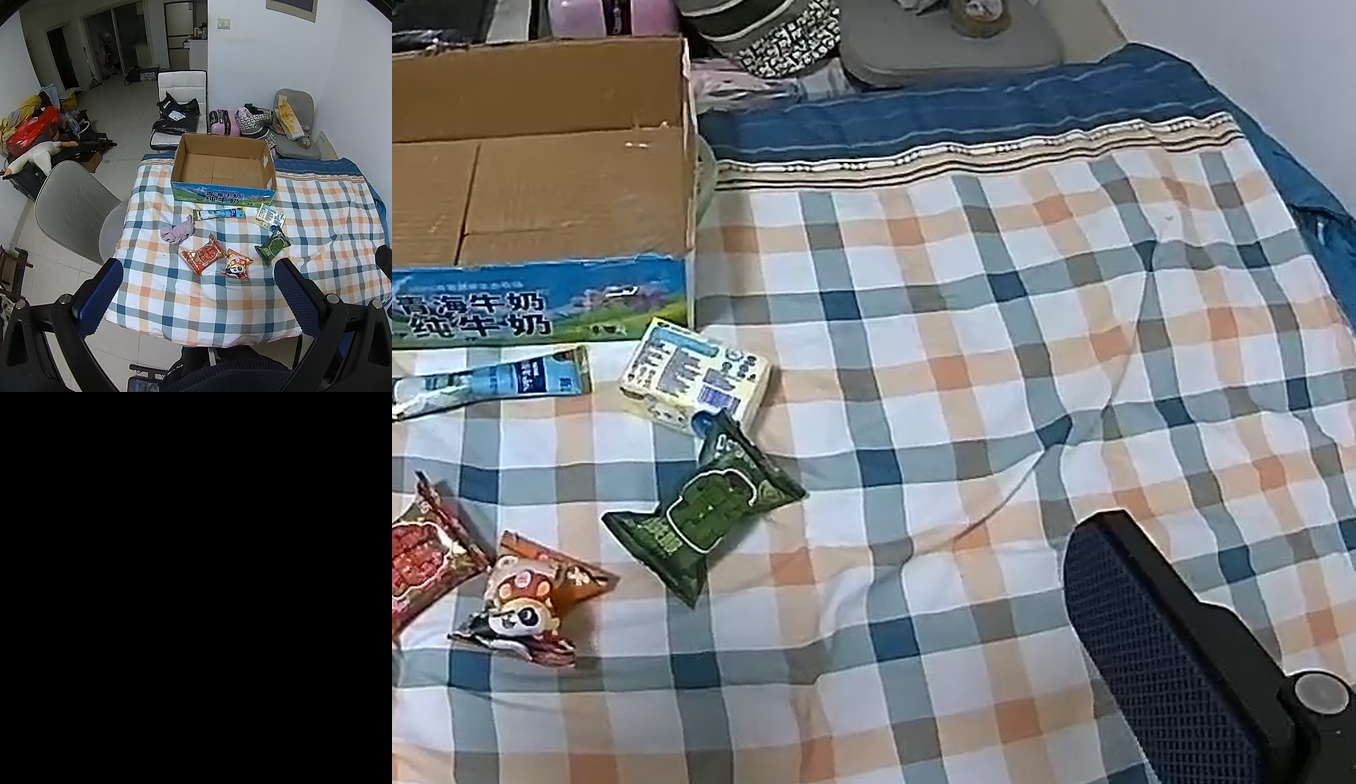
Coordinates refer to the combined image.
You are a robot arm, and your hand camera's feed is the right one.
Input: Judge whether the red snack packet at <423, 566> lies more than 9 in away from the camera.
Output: Yep.
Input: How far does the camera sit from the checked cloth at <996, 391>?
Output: 26 in.
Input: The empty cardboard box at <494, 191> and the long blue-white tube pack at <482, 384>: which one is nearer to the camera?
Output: The long blue-white tube pack.
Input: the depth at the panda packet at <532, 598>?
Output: 19 in.
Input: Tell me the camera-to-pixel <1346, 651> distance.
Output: 24 in.
